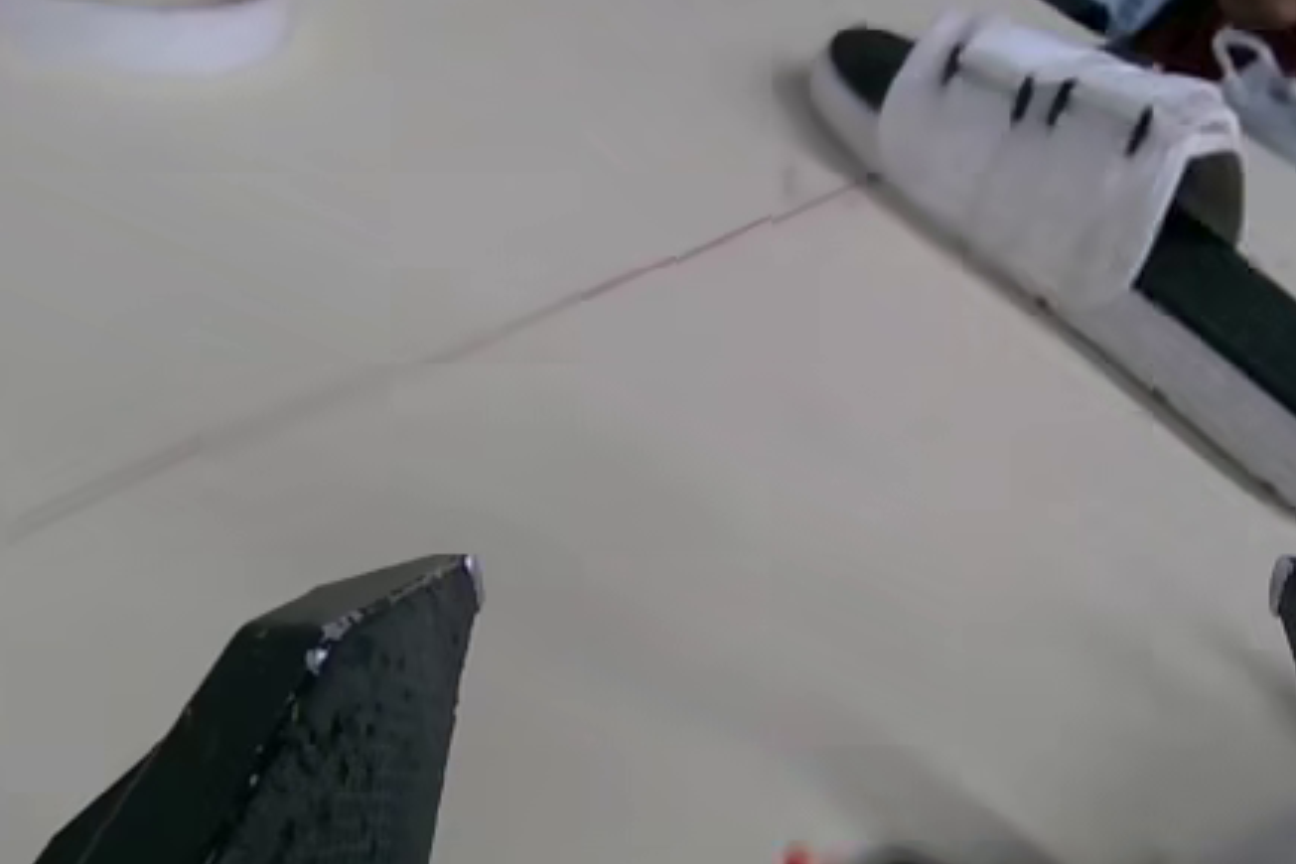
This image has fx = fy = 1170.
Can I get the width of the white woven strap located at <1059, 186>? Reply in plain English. The span of the white woven strap located at <1059, 186> from edge to edge is 77 millimeters.
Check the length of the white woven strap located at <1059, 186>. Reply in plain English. Based on the photo, the length of the white woven strap located at <1059, 186> is estimated at 132 millimeters.
